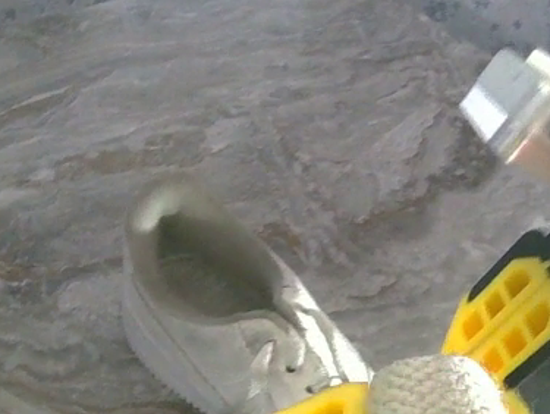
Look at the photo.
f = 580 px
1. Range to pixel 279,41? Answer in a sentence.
The camera is 24.4in from pixel 279,41.
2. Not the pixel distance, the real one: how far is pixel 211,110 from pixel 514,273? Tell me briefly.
Estimated: 14.8in.
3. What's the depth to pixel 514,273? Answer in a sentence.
It's 7.8in away.
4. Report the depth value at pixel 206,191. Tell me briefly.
About 12.8in from the camera.
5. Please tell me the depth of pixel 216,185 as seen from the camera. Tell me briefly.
Roughly 18.4in.
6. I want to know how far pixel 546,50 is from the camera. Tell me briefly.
27.1in or so.
